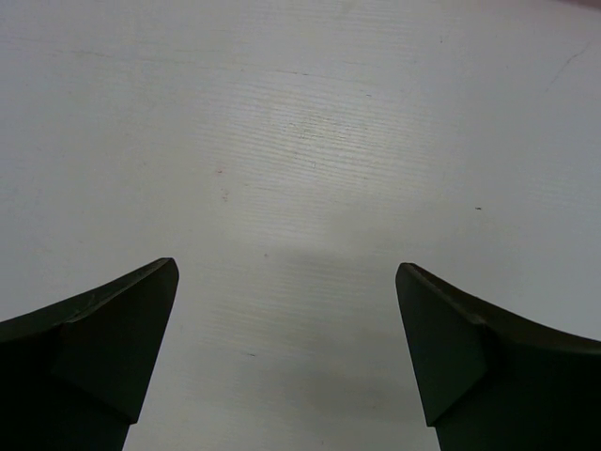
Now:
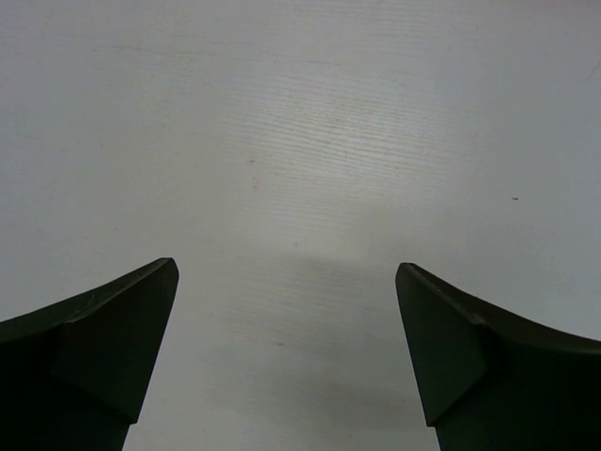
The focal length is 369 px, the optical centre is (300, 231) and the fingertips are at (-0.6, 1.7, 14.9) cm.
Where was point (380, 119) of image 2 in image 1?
[348, 130]
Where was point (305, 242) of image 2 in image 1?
[278, 250]
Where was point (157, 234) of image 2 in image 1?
[128, 242]
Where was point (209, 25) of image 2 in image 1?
[174, 32]
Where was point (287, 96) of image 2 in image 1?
[255, 106]
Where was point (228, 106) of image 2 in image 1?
[195, 116]
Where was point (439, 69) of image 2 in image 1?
[405, 79]
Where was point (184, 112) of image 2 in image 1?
[149, 121]
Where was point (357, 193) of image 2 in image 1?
[325, 203]
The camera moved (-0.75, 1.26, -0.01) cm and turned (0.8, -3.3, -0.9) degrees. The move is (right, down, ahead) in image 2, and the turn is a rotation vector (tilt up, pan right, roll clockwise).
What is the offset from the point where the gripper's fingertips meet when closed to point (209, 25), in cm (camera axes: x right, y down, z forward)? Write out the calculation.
In image 1: (174, 32)
Lens distortion: small
Without the rotation = (174, 32) rotated by (-0.8, 3.3, 0.9) degrees = (201, 40)
Shift in y = 40 - 25 = 15 px
Pixels from centre = 40 - 231 = -191 px
Depth = (focal length · move down - pixels from centre · move ahead) / shift = (369 · 1.26 - (-191) · (-0.01)) / 15 = (464.94 - 1.91) / 15 = 463.03 / 15 = 30.9 cm
Right of the camera ≈ -7.7 cm
Down from the camera ≈ -17.4 cm
Offset = (right, down, depth) - fingertips = (-7.7, -17.4, 30.9) - (-0.6, 1.7, 14.9) = (-7.1, -19.1, 16.0) cm
Between the fingers? no
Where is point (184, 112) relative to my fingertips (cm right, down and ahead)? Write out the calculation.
In image 1: (149, 121)
Lens distortion: small
Without the rotation = (149, 121) rotated by (-0.8, 3.3, 0.9) degrees = (175, 127)
Shift in y = 127 - 112 = 15 px
Pixels from centre = 127 - 231 = -104 px
Depth = (focal length · move down - pixels from centre · move ahead) / shift = (369 · 1.26 - (-104) · (-0.01)) / 15 = (464.94 - 1.04) / 15 = 463.9 / 15 = 30.9 cm
Right of the camera = (x - centre x) · depth / focal length = (184 - 300) · 30.9 / 369 = -9.7 cm
Down from the camera = (y - centre y) · depth / focal length = (112 - 231) · 30.9 / 369 = -10.0 cm
Offset = (right, down, depth) - fingertips = (-9.7, -10.0, 30.9) - (-0.6, 1.7, 14.9) = (-9.1, -11.7, 16.0) cm
Between the fingers? no
